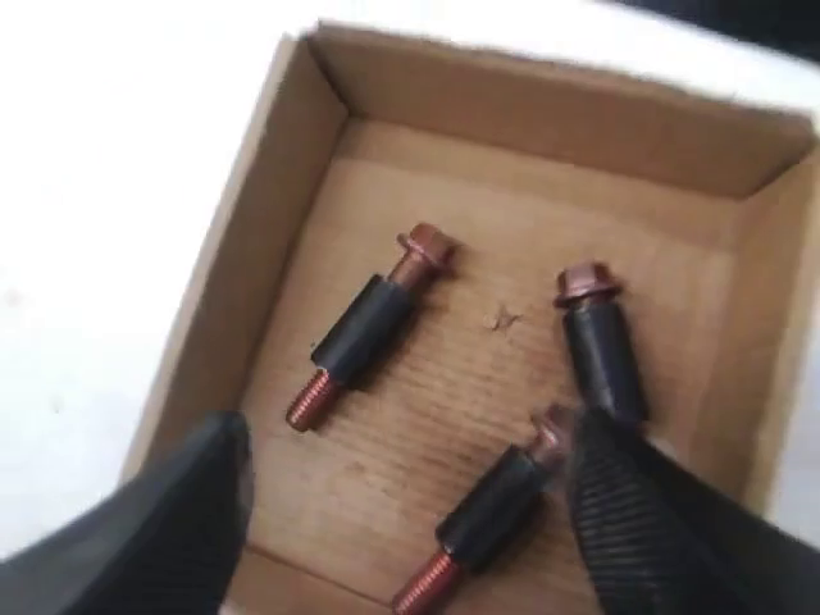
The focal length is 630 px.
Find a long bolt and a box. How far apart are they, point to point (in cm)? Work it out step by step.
Long bolt: at (428, 249), depth ≈ 20.8 cm
Box: at (547, 165), depth ≈ 21.8 cm
Gap in the image plane ≈ 5.1 cm
Depth gap = 21.8 - 20.8 = 1.0 cm
Total distance = √(gap in the image plane² + depth gap²) = √(5.1² + 1.0²) = 5.2 cm
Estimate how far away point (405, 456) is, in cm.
20.9
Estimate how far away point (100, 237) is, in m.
0.25
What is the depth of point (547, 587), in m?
0.19
